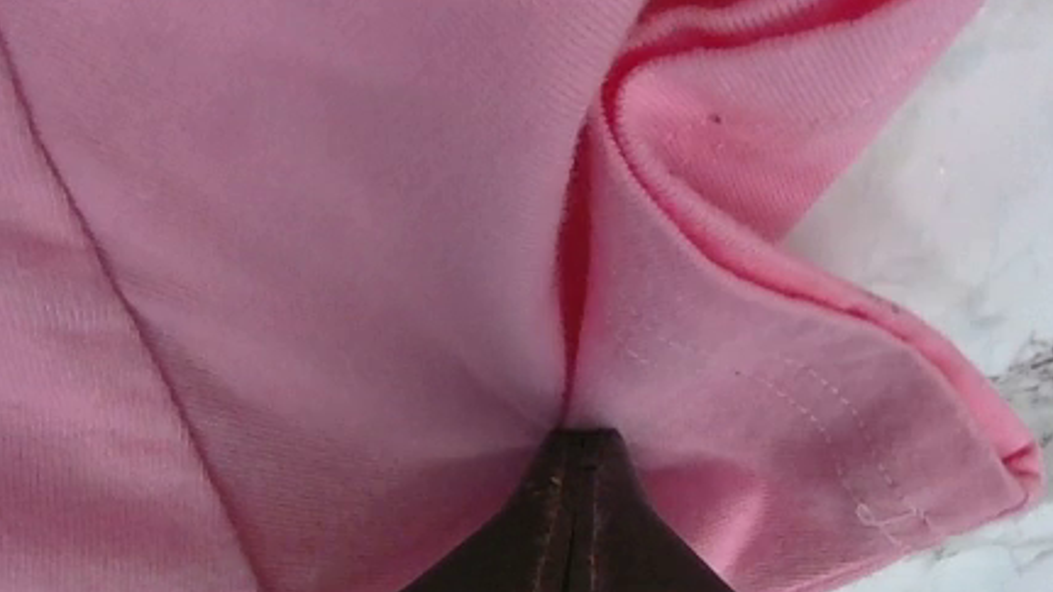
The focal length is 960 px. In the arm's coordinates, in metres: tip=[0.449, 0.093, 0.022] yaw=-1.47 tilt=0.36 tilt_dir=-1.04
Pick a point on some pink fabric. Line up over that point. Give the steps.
Pink fabric: at (338, 113)
Spot straight below the gripper: (573, 425)
Error right in the image ≈ -0.025 m
Error up in the image ≈ 0.062 m
Image right, in the arm's axes = (cos(yaw), sin(yaw)) = (cos(-1.47), sin(-1.47)) = (0.101, -0.995)
Image up, in the arm's axes = (-sin(yaw), cos(yaw)) = (0.995, 0.101)
Move = error right × image right + error up × image up = -0.025 × (0.101, -0.995) + 0.062 × (0.995, 0.101) = (0.059, 0.031) m
Goal = tip + move = (0.449, 0.093) + (0.059, 0.031) = (0.508, 0.124) m
Distance to move = √(0.059² + 0.031²) = 0.067 m
Lined up to begin with (within 0.02 m)? 0.067 ≥ 0.02, so no
